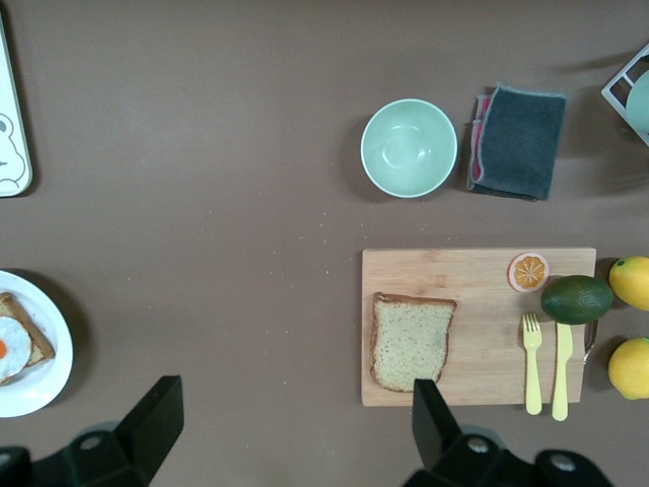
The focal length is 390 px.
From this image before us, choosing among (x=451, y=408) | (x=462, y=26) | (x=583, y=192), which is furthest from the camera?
(x=451, y=408)

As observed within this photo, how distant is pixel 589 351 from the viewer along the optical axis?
579 mm

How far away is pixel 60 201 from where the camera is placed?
0.552 m

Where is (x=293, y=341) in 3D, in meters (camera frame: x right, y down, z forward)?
(-0.050, 0.143, 0.585)

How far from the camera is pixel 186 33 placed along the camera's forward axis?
0.515 metres

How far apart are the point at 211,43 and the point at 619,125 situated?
1.843ft

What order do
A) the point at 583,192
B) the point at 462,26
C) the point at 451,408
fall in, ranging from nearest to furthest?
1. the point at 462,26
2. the point at 583,192
3. the point at 451,408

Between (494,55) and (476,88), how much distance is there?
48mm

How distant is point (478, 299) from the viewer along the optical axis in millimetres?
558

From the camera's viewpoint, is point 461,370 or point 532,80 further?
point 461,370

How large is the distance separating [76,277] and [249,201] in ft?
0.926

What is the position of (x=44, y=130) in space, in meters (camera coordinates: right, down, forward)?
(-0.390, -0.158, 0.536)

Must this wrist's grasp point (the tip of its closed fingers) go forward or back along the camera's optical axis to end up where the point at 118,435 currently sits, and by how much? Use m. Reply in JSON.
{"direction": "back", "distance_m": 0.051}

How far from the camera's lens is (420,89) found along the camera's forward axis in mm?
524

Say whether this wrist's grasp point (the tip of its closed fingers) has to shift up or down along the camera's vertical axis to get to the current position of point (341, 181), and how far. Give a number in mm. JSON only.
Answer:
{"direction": "up", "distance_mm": 149}

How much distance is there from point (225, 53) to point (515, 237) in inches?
18.63

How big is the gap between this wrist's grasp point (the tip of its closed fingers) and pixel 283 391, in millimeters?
467

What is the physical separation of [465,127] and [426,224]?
0.142 m

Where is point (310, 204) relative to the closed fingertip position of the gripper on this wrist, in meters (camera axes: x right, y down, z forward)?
(-0.012, -0.117, 0.387)

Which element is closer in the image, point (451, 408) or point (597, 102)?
point (597, 102)

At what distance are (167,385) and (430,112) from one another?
44.6 centimetres

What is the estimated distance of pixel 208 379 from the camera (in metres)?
0.596

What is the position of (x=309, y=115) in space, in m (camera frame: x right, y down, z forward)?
(-0.023, -0.176, 0.531)

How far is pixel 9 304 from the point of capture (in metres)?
0.560

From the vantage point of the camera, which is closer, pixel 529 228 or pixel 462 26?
pixel 462 26

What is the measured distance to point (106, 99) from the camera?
1.735ft

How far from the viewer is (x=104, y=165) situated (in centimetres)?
54.3
